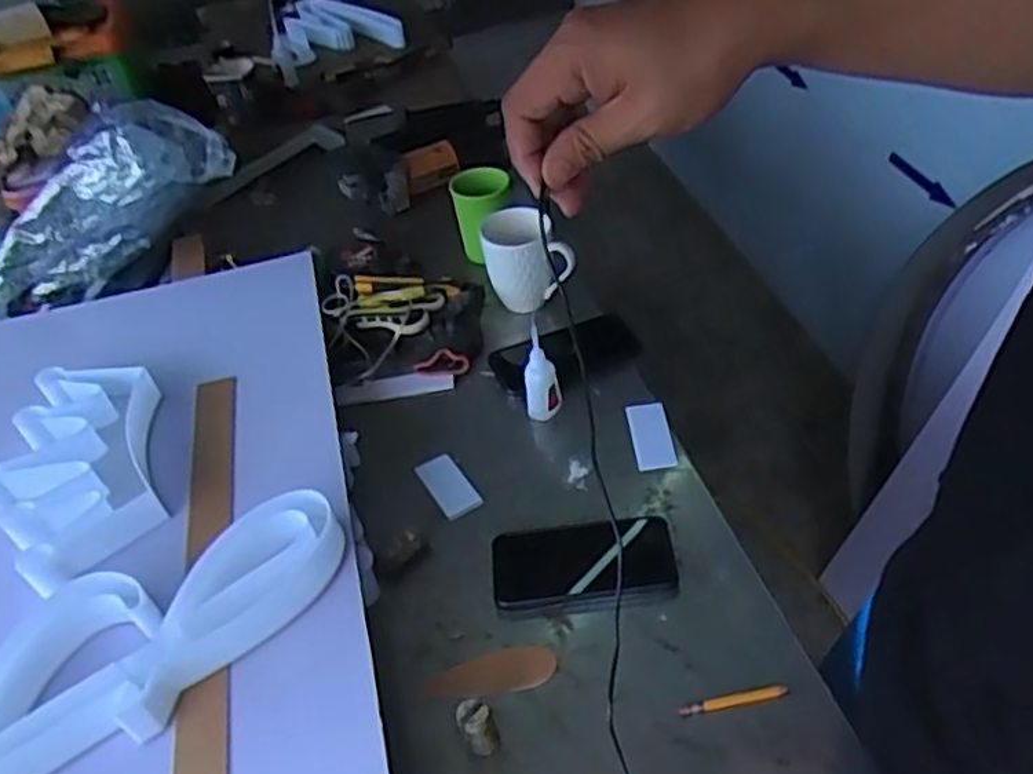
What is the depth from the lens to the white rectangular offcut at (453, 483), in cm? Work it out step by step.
Edge pixels: (431, 458), (469, 513)
Actual span across the line of sight ≈ 6.7 cm
Span in the image = √((469 - 431)² + (513 - 458)²) = 67 px
Focal length ≈ 850 px
Depth = focal length · actual span / span in the image = 850 · 6.7 / 67 = 85.0 cm
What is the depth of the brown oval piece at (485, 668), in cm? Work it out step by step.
Edge pixels: (429, 683), (557, 663)
Actual span across the line of sight ≈ 10.8 cm
Span in the image = √((557 - 429)² + (683 - 663)²) = 130 px
Depth = focal length · actual span / span in the image = 850 · 10.8 / 130 = 70.6 cm
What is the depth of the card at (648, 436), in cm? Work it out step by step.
Edge pixels: (644, 402), (660, 471)
Actual span across the line of sight ≈ 7.3 cm
Span in the image = √((660 - 644)² + (471 - 402)²) = 71 px
Depth = focal length · actual span / span in the image = 850 · 7.3 / 71 = 87.4 cm
